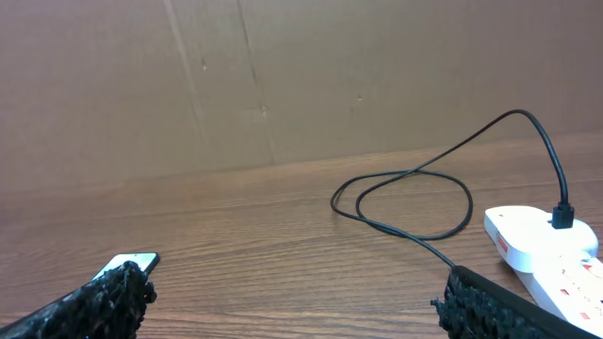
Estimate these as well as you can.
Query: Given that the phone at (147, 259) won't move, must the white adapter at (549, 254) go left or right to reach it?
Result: left
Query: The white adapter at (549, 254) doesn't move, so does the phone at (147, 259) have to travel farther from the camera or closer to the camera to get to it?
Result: closer
